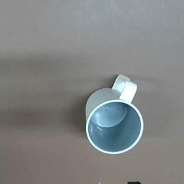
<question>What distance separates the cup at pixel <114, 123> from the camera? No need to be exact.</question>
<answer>The scene depth at the cup at pixel <114, 123> is 46 cm.</answer>
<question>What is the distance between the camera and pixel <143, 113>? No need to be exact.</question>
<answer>The distance between the lens and pixel <143, 113> is 46 cm.</answer>
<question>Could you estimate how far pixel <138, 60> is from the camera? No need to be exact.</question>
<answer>The distance from the camera to pixel <138, 60> is 43 cm.</answer>
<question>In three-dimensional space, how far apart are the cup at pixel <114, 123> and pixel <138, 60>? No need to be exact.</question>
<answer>Between the cup at pixel <114, 123> and pixel <138, 60>, the distance is 12 cm.</answer>
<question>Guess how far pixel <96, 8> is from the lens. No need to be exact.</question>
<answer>Pixel <96, 8> is at a depth of 41 cm.</answer>
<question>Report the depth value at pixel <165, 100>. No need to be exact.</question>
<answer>The estimated depth of pixel <165, 100> from the camera is 45 cm.</answer>
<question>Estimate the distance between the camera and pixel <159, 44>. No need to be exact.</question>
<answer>The range from the camera to pixel <159, 44> is 43 cm.</answer>
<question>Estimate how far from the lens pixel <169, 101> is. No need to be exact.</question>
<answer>The camera sees pixel <169, 101> at a depth of 45 cm.</answer>
